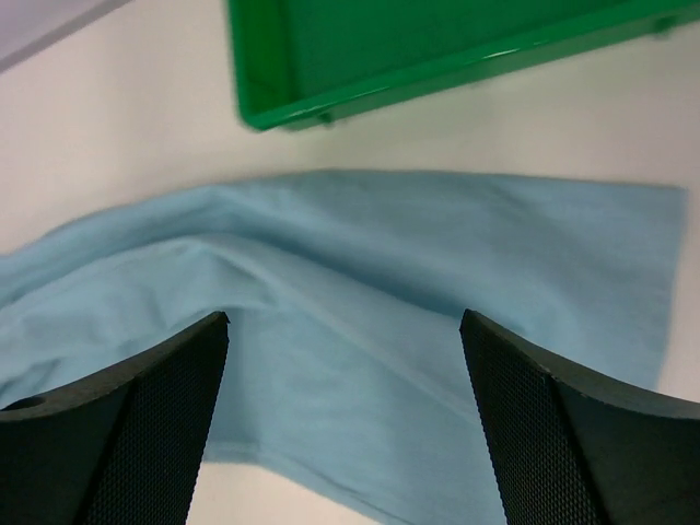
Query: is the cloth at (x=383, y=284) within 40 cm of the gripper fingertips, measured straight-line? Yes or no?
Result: Yes
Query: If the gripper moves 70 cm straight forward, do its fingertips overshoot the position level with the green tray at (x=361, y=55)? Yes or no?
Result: Yes
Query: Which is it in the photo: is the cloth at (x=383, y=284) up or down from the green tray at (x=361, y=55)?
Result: Down
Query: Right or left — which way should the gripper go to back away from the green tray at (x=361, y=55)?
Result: Left
